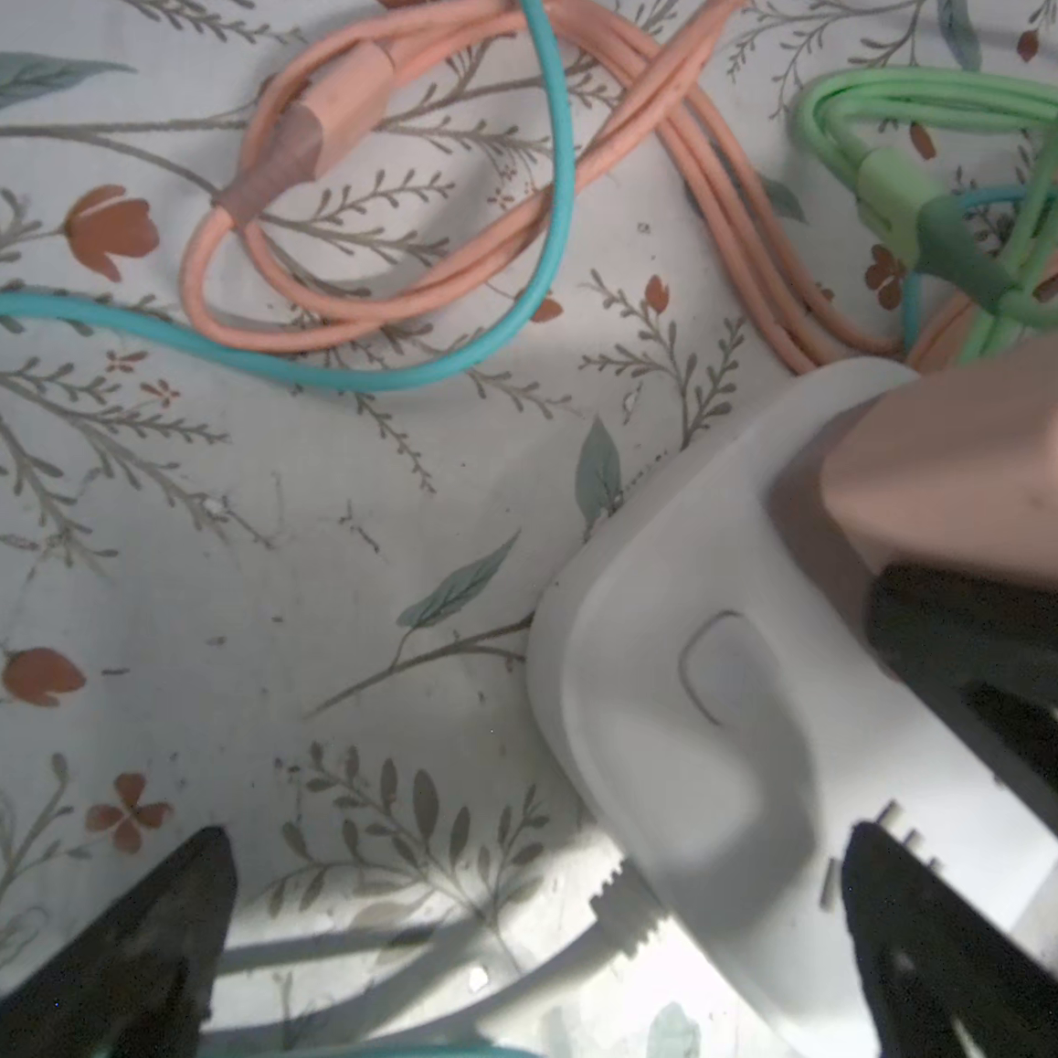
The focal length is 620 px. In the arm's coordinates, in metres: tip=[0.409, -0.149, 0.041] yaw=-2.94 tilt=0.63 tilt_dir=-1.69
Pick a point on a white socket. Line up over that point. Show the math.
White socket: pixel (692, 721)
Going straight down, the gripper lands at: (498, 803)
Offset right in the picture ≈ 0.026 m
Offset up in the picture ≈ 0.019 m
Picture right, in the arm's axes = (cos(yaw), sin(yaw)) = (cos(-2.94), sin(-2.94)) = (-0.980, -0.200)
Picture up, in the arm's axes = (-sin(yaw), cos(yaw)) = (0.200, -0.980)
Move = offset right × picture right + offset up × picture up = 0.026 × (-0.980, -0.200) + 0.019 × (0.200, -0.980) = (-0.022, -0.024) m
New position = tip + move = (0.409, -0.149) + (-0.022, -0.024) = (0.387, -0.173) m
Distance to move = √((-0.022)² + (-0.024)²) = 0.033 m
Already lined up (within 0.02 m)? 0.033 ≥ 0.02, so no
